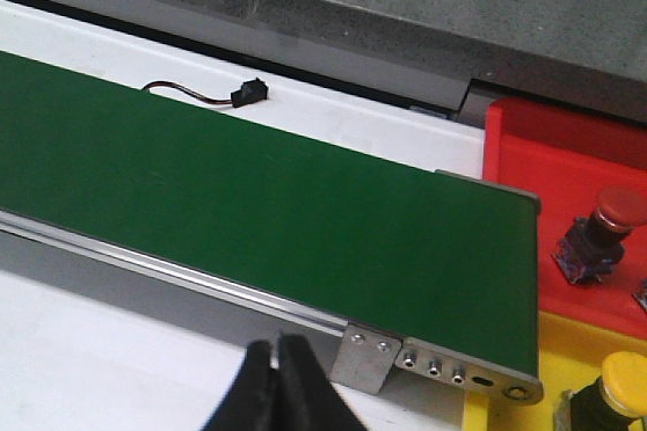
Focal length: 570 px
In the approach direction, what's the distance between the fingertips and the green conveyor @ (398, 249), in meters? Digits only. 0.248
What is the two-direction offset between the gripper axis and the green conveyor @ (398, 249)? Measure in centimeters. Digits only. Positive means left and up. [-7.8, -7.4]
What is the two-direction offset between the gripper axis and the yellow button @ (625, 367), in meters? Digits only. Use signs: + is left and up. [-0.194, -0.116]
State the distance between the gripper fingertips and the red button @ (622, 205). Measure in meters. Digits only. 0.385
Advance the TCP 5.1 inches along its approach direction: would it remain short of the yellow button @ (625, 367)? Yep
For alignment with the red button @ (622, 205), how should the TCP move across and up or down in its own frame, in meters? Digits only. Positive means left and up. [-0.243, -0.058]
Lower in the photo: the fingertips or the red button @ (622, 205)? The fingertips
